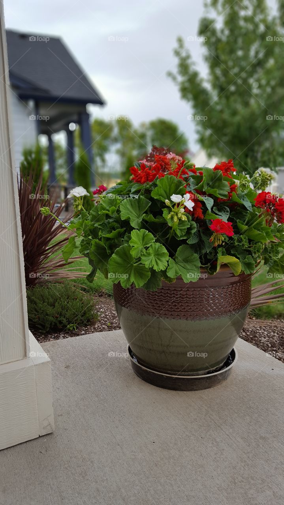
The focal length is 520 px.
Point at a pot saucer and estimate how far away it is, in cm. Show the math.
Position in the image: (183, 378)
Opposite edges: (138, 375), (230, 373)
Apparent size = sqrt((230 - 138)**2 + (375 - 373)**2) = 92 px
Actual size ~ 29.2 cm
Distance from the camera = focal length * actual size / apparent size = 520 * 29.2 / 92 = 165.0 cm
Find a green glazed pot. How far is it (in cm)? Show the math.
Position in the image: (185, 321)
Opposite edges: (124, 334), (249, 307)
Apparent size = sqrt((249 - 124)**2 + (334 - 307)**2) = 128 px
Actual size ~ 38.8 cm
Distance from the camera = focal length * actual size / apparent size = 520 * 38.8 / 128 = 157.6 cm
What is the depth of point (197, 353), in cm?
158.3
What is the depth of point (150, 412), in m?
1.558
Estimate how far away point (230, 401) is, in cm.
159.0
